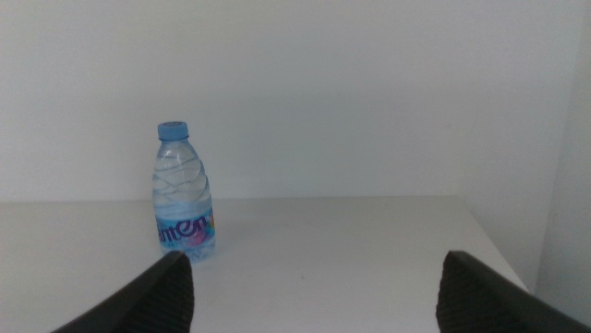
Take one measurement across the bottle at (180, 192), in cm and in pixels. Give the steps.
Actual size: about 6.2 cm
Endpoints: (152, 196), (208, 189)
Size in the image = sqrt((208 - 152)^2 + (196 - 189)^2) = 56 px
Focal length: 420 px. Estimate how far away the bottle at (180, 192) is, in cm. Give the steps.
Distance = focal length * actual size / size in the image = 420 * 6.2 / 56 = 46.5 cm
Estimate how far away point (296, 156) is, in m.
0.64
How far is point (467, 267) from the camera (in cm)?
10.2
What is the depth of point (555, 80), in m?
0.58
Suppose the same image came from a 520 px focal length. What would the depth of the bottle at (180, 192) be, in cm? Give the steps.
Distance = focal length * actual size / size in the image = 520 * 6.2 / 56 = 57.6 cm
